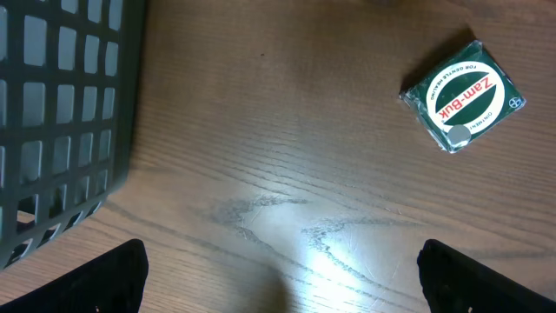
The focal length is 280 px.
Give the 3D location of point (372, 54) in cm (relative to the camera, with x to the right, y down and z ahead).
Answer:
(8.0, -8.9, 24.3)

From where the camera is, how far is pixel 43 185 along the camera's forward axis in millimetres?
183

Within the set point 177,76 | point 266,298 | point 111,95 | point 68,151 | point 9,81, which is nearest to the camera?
point 9,81

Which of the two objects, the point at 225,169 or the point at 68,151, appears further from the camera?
the point at 225,169

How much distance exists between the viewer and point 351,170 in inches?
10.37

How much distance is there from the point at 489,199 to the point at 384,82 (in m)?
0.139

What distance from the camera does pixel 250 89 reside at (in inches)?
10.50

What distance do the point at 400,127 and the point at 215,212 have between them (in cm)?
19.8

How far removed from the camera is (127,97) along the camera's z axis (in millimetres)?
268

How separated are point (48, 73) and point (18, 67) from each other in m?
0.019

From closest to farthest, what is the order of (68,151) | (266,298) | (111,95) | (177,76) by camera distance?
(68,151) → (111,95) → (177,76) → (266,298)

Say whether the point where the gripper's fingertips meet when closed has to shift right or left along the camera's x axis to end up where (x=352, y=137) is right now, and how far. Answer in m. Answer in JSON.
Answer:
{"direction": "right", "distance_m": 0.067}

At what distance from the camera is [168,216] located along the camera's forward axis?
30.5 cm

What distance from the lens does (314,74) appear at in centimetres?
25.4

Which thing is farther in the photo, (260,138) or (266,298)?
(266,298)

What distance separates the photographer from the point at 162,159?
29.4cm

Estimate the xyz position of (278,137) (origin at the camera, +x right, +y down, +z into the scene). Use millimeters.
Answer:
(-2, -19, 270)

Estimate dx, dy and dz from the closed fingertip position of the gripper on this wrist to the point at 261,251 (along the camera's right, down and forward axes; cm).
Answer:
(-1.9, 6.4, 19.8)

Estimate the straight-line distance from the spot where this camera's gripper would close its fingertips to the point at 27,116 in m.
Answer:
0.171

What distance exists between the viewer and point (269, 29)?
0.835 ft

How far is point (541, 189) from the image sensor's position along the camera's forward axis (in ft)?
0.781

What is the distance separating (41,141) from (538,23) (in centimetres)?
36.7

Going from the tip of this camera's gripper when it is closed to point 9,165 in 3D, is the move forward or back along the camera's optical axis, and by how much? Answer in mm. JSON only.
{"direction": "forward", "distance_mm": 60}

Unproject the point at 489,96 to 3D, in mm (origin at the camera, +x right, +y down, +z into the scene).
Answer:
(159, -46, 212)

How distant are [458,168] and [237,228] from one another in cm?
21.6

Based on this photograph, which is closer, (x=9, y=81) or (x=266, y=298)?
(x=9, y=81)

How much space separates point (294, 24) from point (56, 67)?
181mm
